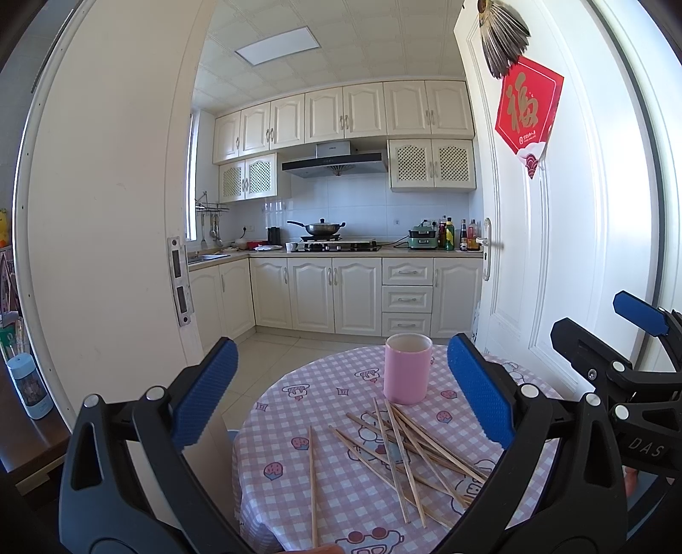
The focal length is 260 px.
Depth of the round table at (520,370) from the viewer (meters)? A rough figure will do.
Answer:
0.42 meters
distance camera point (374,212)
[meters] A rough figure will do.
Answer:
2.43 meters
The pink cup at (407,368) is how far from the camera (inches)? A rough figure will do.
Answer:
15 inches
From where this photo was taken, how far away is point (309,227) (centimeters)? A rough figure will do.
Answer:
230 centimeters
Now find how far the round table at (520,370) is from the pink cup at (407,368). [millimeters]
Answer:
278 millimeters
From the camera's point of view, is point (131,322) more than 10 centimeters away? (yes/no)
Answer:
yes
